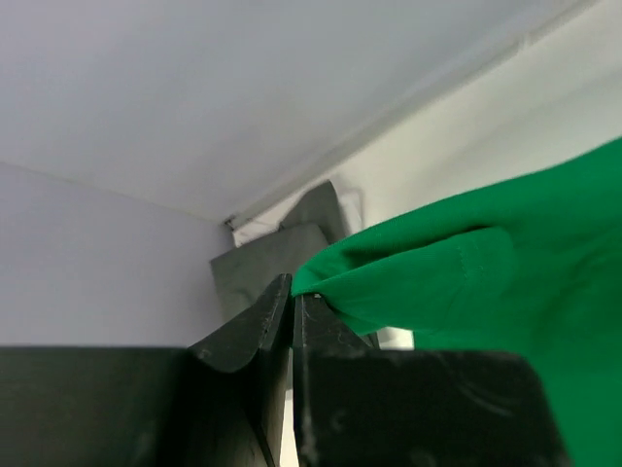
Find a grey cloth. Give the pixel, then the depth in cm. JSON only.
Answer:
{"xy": [258, 265], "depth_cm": 48.0}

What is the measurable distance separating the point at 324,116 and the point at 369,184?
0.101 m

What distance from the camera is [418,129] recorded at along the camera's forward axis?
453mm

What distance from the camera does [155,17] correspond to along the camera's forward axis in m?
0.310

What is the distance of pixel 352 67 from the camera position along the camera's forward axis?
0.406m

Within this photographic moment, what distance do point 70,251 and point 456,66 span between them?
48.4 centimetres

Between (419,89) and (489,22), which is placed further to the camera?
(419,89)

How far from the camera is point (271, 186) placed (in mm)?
573

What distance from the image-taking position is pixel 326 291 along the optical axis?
126mm

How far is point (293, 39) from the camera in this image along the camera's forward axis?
35.8 centimetres

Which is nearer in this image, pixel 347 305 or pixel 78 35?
pixel 347 305

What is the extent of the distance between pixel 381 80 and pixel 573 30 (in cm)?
19.1

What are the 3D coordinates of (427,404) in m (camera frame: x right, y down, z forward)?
(0.010, 0.013, 0.031)

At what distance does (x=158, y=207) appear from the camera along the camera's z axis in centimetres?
54.9

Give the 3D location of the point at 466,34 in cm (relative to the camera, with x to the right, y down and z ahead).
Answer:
(16.9, -21.9, 40.1)

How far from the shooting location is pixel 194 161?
48.3 centimetres

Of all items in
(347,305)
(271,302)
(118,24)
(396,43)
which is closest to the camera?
(271,302)

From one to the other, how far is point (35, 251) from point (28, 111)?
0.139 metres
